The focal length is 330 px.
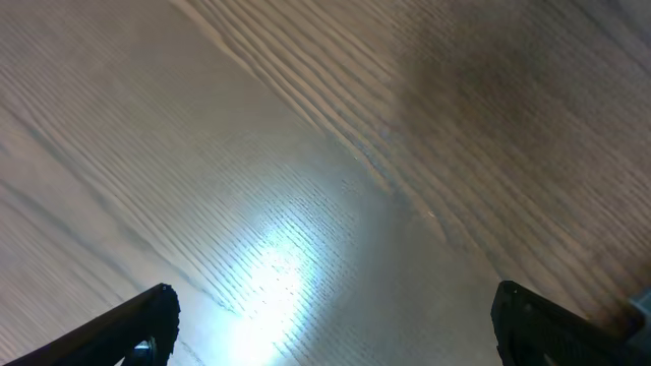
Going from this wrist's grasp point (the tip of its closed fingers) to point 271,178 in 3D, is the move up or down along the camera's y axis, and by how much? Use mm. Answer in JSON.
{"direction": "up", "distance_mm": 38}

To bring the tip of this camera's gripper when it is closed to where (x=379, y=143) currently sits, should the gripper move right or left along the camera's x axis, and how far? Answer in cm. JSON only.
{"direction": "right", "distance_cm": 4.5}

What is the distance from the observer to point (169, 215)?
12.39 inches

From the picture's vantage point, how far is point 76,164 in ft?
1.065

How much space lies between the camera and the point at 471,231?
276 mm

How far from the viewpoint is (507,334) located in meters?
0.088

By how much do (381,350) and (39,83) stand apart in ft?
1.369

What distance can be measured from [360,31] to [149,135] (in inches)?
8.51

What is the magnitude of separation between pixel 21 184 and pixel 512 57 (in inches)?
18.82

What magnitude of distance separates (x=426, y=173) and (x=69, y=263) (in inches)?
14.37

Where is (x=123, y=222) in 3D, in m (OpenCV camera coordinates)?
(-0.201, 0.038, 0.322)

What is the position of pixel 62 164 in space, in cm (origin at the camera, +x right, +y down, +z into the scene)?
(-26.5, -2.0, 32.7)

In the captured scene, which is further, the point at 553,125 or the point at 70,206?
the point at 70,206

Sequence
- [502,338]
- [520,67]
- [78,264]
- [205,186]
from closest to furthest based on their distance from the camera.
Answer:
[502,338], [520,67], [205,186], [78,264]

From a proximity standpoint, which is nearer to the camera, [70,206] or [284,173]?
[284,173]

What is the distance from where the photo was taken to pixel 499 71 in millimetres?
263

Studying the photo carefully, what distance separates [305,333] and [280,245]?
0.283ft

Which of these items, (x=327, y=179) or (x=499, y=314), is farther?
(x=327, y=179)

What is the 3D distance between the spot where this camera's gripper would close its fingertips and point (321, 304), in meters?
0.219

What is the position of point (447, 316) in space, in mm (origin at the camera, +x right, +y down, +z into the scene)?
(104, 116, 286)

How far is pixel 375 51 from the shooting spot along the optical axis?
10.84 inches

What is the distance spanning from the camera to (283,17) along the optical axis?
284mm

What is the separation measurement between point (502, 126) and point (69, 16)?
1.337 ft

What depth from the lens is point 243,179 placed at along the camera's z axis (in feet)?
0.987

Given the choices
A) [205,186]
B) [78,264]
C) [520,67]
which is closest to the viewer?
[520,67]

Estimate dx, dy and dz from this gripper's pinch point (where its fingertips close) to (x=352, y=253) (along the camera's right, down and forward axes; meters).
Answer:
(0.023, 0.028, 0.197)

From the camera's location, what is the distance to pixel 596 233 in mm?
263
